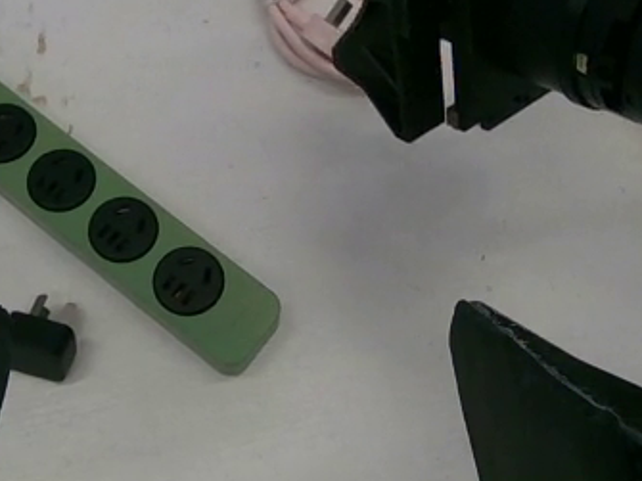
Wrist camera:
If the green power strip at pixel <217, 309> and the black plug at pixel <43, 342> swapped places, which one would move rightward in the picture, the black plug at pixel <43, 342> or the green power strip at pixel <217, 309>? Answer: The black plug.
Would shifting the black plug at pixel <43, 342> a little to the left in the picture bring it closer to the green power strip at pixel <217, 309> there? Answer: No.
